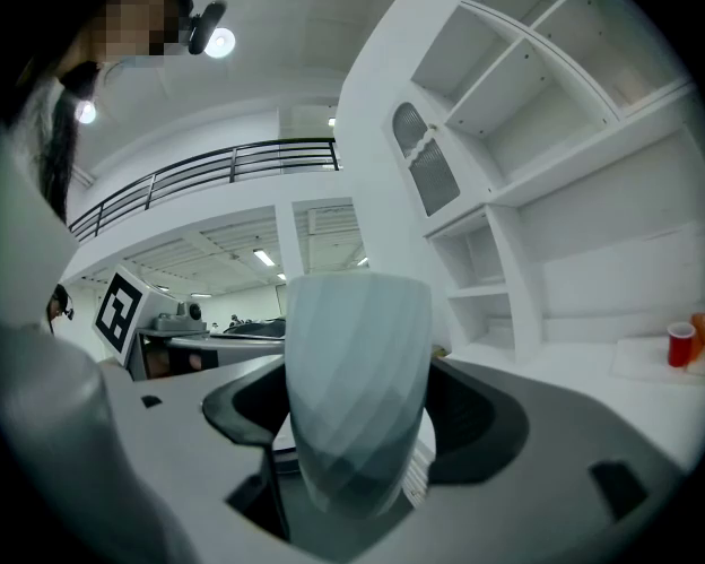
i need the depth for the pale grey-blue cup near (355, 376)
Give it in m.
It's roughly 0.059 metres from the lens.

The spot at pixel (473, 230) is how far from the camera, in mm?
The camera is 621 millimetres from the spot at pixel (473, 230).

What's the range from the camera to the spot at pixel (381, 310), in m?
Its depth is about 0.060 metres.

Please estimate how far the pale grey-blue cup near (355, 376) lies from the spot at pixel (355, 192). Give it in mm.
About 2216 millimetres, straight-line.

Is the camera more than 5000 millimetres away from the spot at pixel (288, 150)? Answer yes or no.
no

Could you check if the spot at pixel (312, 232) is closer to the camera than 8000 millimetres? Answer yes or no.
yes

